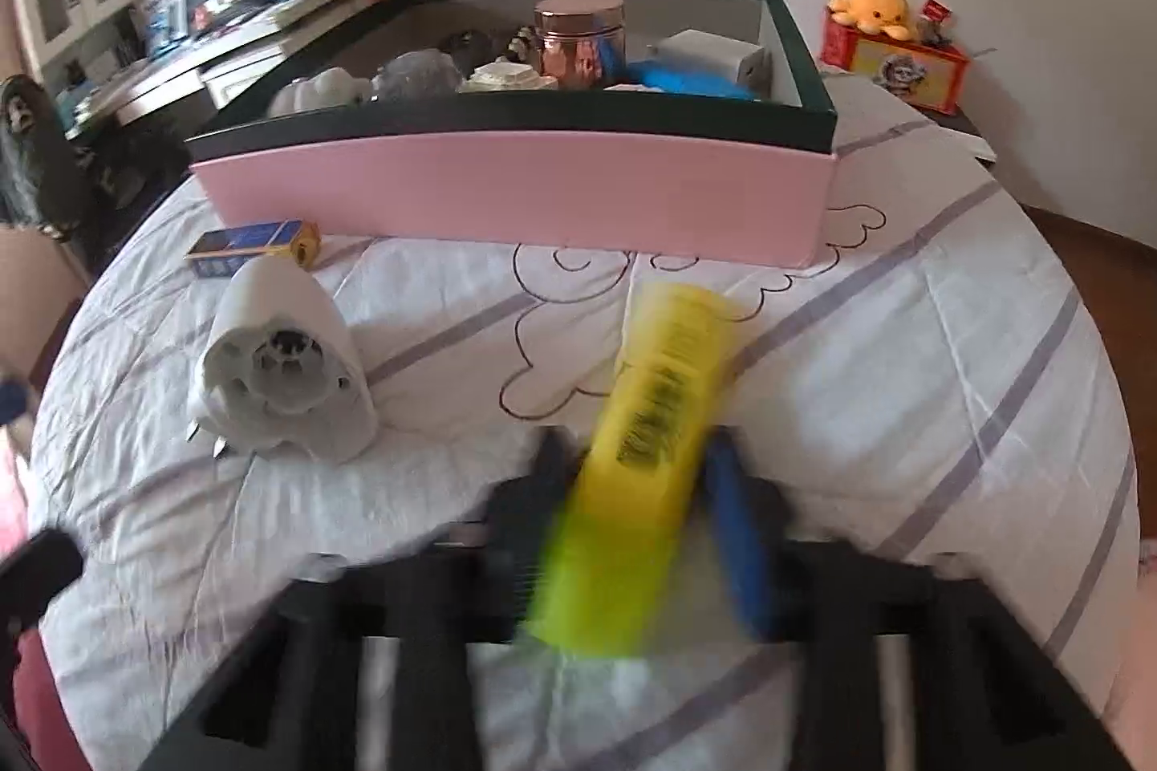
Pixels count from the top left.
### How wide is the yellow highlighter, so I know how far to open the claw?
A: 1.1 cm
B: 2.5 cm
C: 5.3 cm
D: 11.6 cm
B

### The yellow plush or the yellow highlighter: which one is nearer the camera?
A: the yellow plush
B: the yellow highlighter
B

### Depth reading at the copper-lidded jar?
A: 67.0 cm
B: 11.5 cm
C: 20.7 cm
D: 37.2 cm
C

